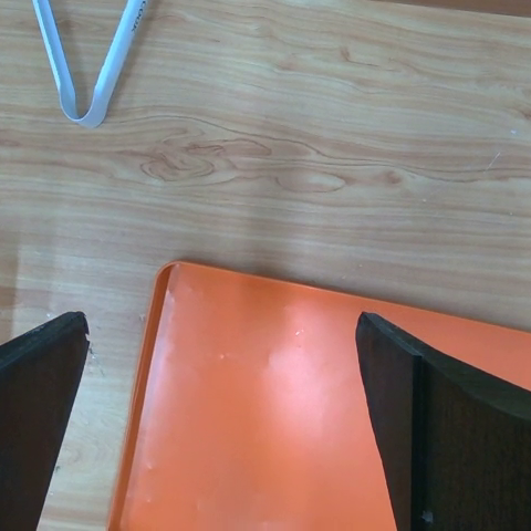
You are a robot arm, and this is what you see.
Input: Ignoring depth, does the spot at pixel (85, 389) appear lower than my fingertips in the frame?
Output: Yes.
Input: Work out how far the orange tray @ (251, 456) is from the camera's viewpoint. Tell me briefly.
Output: The depth is 31.3cm.
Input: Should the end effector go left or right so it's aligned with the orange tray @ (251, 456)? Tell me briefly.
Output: Easy: right.
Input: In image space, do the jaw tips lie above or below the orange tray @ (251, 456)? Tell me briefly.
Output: In the 2D image, the jaw tips are above the orange tray @ (251, 456).
